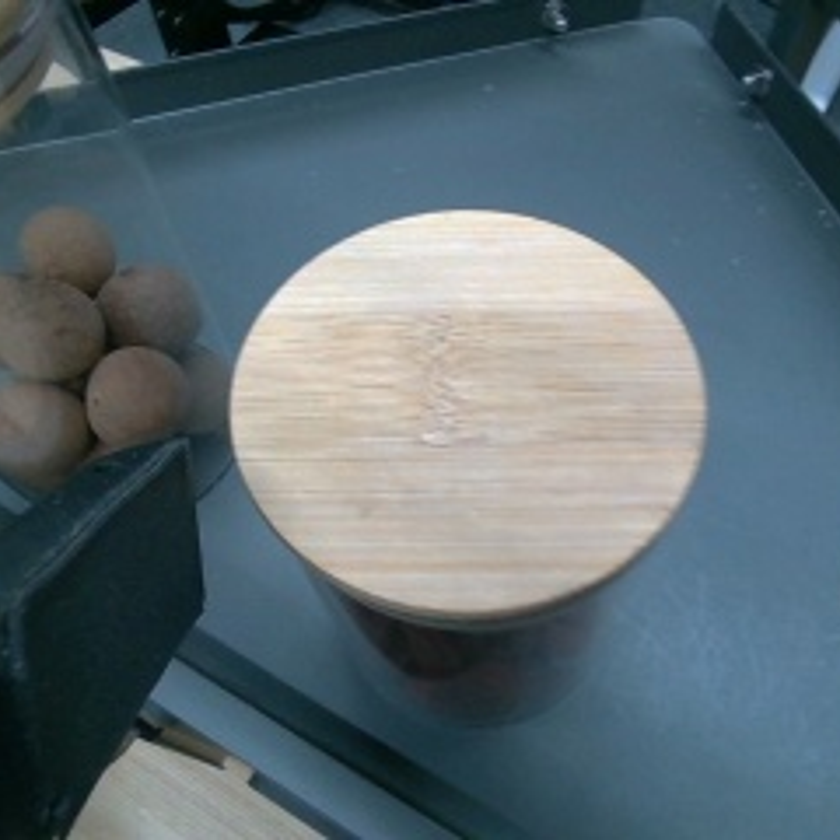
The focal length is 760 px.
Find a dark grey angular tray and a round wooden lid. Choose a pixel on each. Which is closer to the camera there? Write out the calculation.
Dark grey angular tray: pixel (743, 726), depth ≈ 16.5 cm
Round wooden lid: pixel (470, 383), depth ≈ 10.9 cm
Compare the depths: 10.9 < 16.5
Answer: round wooden lid
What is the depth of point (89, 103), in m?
0.116
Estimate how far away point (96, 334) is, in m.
0.149
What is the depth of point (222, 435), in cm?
19.6
